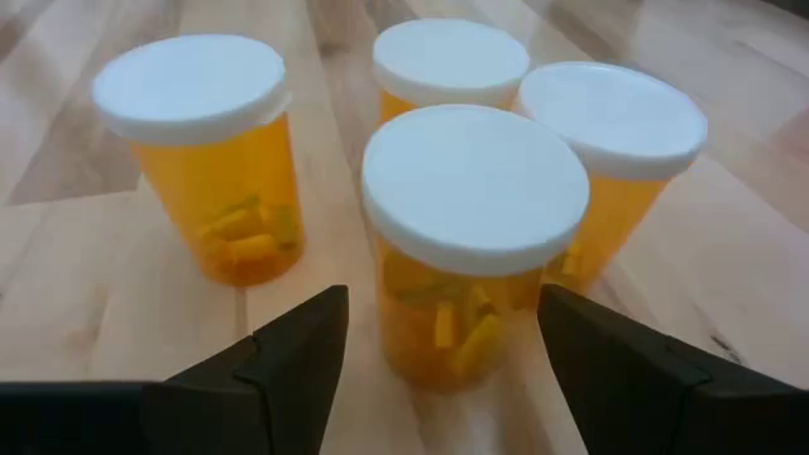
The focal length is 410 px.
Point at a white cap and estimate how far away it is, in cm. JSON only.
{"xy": [475, 188], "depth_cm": 7.7}
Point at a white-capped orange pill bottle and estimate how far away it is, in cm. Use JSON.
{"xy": [192, 95], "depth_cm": 9.5}
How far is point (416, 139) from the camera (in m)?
0.087
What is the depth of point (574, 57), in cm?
27.1
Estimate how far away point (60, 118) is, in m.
0.199
